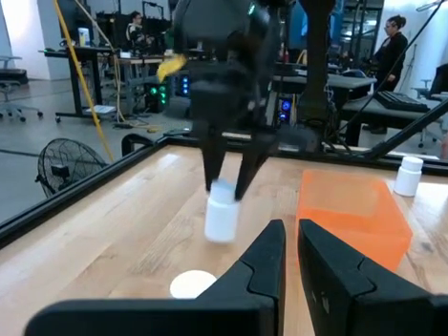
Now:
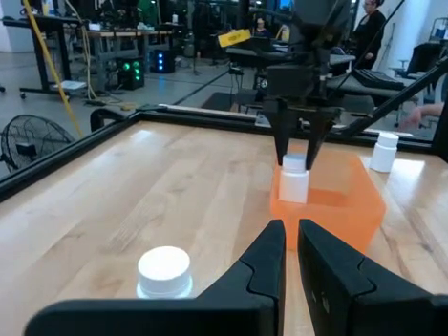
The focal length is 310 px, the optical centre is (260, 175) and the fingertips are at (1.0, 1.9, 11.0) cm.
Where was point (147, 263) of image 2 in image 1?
[177, 286]
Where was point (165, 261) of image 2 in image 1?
[195, 284]
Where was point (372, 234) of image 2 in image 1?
[398, 260]
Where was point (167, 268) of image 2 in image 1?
[194, 289]
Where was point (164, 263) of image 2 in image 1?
[192, 286]
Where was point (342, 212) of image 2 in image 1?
[367, 237]
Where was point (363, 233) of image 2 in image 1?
[389, 259]
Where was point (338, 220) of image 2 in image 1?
[364, 245]
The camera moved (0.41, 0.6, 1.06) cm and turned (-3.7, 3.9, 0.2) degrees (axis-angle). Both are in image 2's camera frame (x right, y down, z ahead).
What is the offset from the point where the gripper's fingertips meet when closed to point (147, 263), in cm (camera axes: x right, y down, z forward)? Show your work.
Match in image 1: (177, 286)
Lens distortion: small
Without the rotation = (177, 286) rotated by (3.7, -3.9, -0.2) degrees = (156, 266)
Disparity in x = 156 − 147 = 9 px, too small to triangulate
Depth ≈ 21.9 cm
Right of the camera = (x − centre x) × depth / focal length = (147 − 260) × 21.9 / 310 = -8.0 cm
Down from the camera = (y − centre y) × depth / focal length = (263 − 175) × 21.9 / 310 = 6.2 cm
From the fingertips = (right, down, depth) − fingertips = (-8.0, 6.2, 21.9) − (1.0, 1.9, 11.0) = (-9.0, 4.3, 10.9) cm
Between the fingers? no
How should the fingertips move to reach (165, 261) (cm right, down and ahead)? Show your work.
Match in image 1: (195, 284)
Lens distortion: small
Without the rotation = (195, 284) rotated by (3.7, -3.9, -0.2) degrees = (175, 264)
Disparity in x = 175 − 165 = 10 px
Pixels from centre = 175 − 260 = -85 px
Depth = (focal length × move right − pixels from centre × move ahead) / disparity = (310 × 0.41 − (-85) × 1.06) / 10 = (127.1 − (-90.1)) / 10 = 217.2 / 10 = 21.7 cm
Right of the camera = (x − centre x) × depth / focal length = (165 − 260) × 21.7 / 310 = -6.7 cm
Down from the camera = (y − centre y) × depth / focal length = (261 − 175) × 21.7 / 310 = 6.0 cm
From the fingertips = (right, down, depth) − fingertips = (-6.7, 6.0, 21.7) − (1.0, 1.9, 11.0) = (-7.7, 4.1, 10.7) cm
Between the fingers? no
